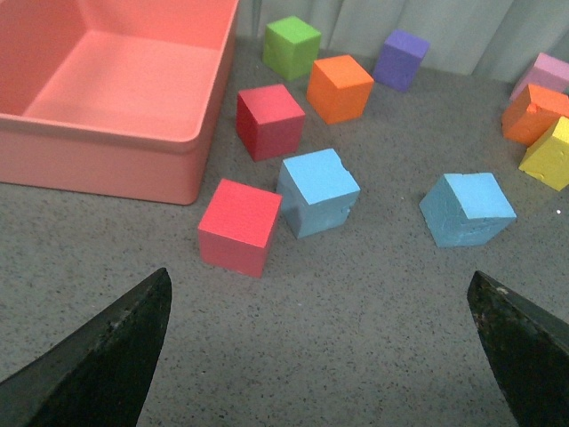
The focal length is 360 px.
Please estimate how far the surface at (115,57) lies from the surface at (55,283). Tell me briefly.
Roughly 352 mm.
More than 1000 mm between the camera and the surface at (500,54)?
no
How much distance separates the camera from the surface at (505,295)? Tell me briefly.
Approximately 87 mm.
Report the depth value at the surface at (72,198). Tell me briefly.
356 mm or so.
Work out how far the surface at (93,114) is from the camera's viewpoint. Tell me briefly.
The depth is 432 mm.
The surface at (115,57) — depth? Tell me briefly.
504 mm.
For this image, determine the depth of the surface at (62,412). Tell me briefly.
Looks like 59 mm.
